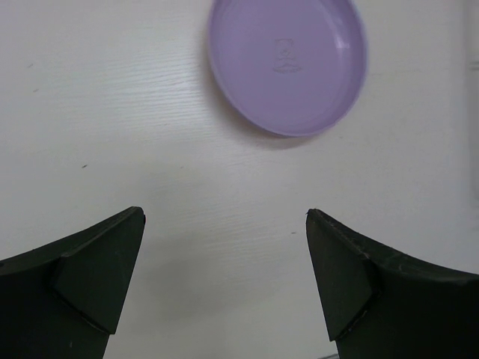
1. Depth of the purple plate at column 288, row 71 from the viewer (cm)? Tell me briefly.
Maybe 36.7 centimetres.
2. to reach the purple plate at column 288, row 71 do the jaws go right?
yes
